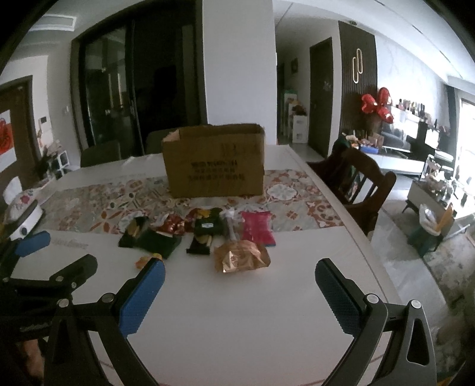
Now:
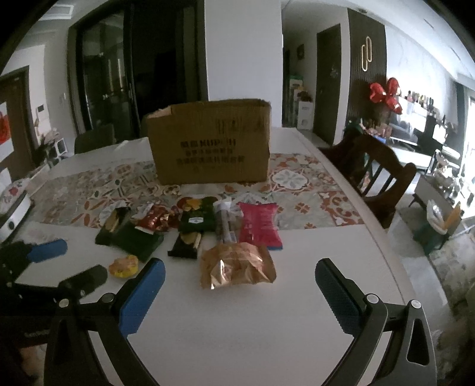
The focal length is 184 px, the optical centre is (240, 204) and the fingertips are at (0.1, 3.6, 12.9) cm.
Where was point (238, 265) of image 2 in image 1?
[243, 254]
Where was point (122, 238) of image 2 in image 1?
[145, 241]
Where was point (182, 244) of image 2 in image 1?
[197, 243]
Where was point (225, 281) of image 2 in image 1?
[233, 267]
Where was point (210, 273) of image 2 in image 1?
[221, 261]
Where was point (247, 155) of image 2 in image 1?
[246, 173]
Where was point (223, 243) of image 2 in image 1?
[230, 241]
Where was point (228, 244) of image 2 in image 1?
[234, 241]
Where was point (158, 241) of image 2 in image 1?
[177, 242]
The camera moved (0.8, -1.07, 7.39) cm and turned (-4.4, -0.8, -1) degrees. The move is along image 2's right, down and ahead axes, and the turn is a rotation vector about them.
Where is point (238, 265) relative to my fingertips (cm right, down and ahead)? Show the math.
In image 1: (243, 254)
Lens distortion: small
Corrected for the turn = (243, 254) rotated by (4.4, 0.8, 1) degrees = (245, 239)
Parallax in y = 239 - 265 = -26 px
Pixels from centre = 239 - 204 = 35 px
Depth = (focal length * move down - pixels from centre * move ahead) / parallax = (184 * (-1.07) - 35 * 7.39) / (-26) = (-196.88 - 258.65) / (-26) = -455.53 / (-26) = 17.5 cm
Right of the camera ~ -0.1 cm
Down from the camera ~ 6.0 cm
Offset = (right, down, depth) - fingertips = (-0.1, 6.0, 17.5) - (0.1, 3.6, 12.9) = (-0.2, 2.4, 4.6) cm
Between the fingers? no
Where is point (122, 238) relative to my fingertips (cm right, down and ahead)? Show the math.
In image 1: (145, 241)
Lens distortion: too large to triangulate
Depth ~ 23.8 cm
Right of the camera ~ -18.2 cm
Down from the camera ~ 5.2 cm
Offset = (right, down, depth) - fingertips = (-18.2, 5.2, 23.8) - (0.1, 3.6, 12.9) = (-18.3, 1.6, 10.9) cm
Between the fingers? no
